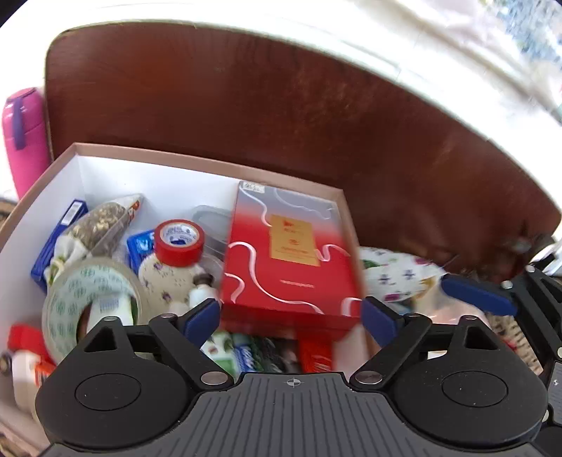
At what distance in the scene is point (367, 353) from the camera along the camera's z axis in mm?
165

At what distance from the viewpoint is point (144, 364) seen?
0.200 ft

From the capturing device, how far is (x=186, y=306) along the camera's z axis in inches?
7.29

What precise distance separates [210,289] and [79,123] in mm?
234

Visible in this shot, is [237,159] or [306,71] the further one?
[237,159]

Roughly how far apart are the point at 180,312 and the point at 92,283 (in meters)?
0.073

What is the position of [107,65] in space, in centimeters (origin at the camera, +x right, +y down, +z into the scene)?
(-17.3, -16.3, 16.1)

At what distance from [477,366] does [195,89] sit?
0.849 feet

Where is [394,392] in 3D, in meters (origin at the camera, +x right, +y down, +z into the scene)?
(0.025, 0.038, 0.053)

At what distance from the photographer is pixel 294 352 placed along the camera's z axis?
0.193 meters

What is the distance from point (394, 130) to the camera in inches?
9.05

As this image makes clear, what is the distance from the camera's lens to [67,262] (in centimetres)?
16.5

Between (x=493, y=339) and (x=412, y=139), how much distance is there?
22.4 centimetres

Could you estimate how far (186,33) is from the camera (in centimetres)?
15.7

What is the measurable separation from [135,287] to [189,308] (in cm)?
4.6

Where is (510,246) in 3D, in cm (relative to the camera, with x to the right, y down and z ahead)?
(33.0, 1.2, 29.3)

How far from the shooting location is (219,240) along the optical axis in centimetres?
25.8

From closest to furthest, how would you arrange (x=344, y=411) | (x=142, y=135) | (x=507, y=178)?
(x=344, y=411), (x=142, y=135), (x=507, y=178)

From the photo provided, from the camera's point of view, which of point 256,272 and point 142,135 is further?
point 142,135

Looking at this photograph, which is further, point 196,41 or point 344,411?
point 196,41

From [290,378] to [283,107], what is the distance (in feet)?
0.707

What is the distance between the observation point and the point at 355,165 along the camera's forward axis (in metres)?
0.257

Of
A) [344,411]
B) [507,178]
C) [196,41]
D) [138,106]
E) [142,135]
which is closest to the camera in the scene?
[344,411]
